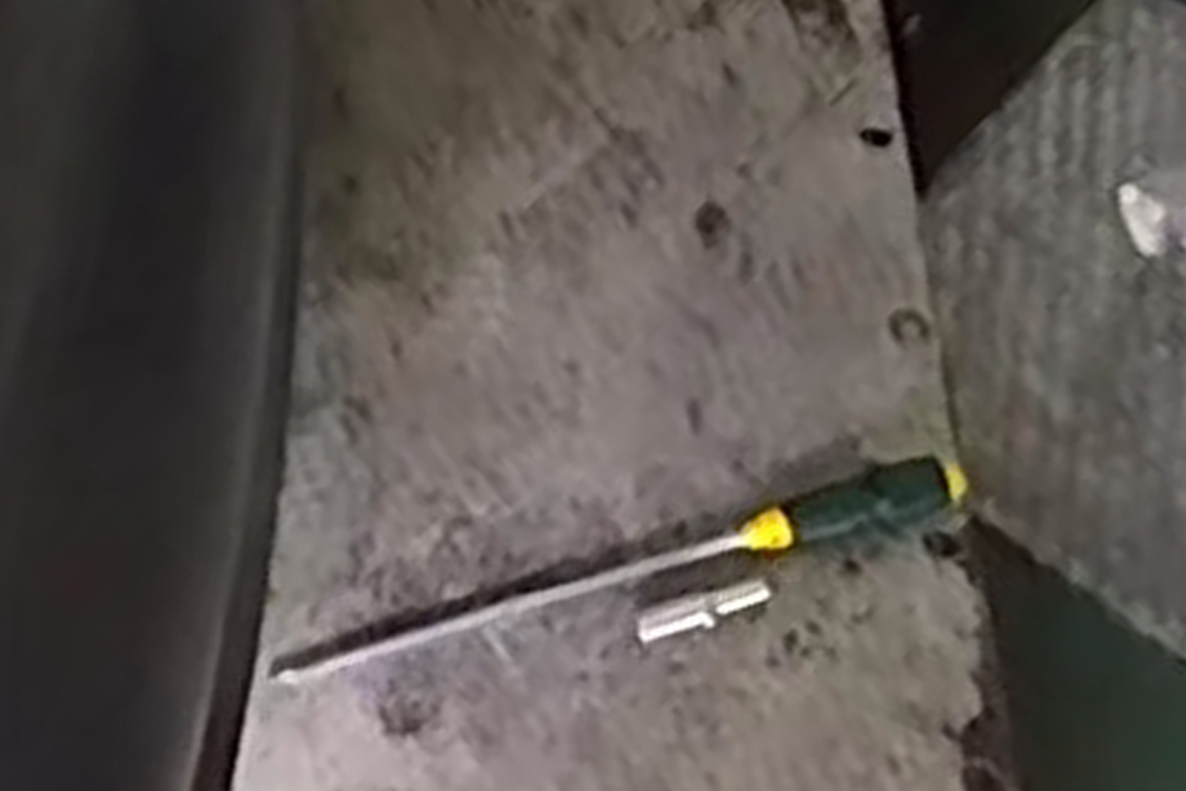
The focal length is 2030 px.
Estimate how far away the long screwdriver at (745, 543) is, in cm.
115.4
